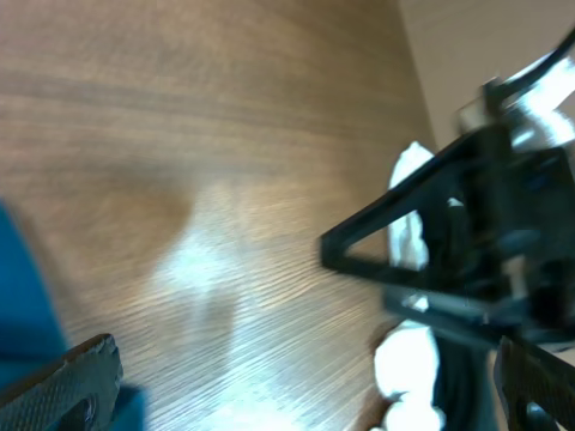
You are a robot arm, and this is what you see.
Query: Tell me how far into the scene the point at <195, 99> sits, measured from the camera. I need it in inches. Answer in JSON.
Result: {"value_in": 11.2}
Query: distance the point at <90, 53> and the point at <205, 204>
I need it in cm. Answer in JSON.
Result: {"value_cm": 11.2}
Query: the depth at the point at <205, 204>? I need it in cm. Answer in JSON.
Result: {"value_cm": 27.0}
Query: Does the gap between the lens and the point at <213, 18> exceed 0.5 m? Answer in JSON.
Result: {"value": false}
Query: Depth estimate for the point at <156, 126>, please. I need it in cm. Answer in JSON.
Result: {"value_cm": 25.5}
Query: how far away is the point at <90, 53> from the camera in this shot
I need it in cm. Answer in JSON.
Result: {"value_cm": 23.3}
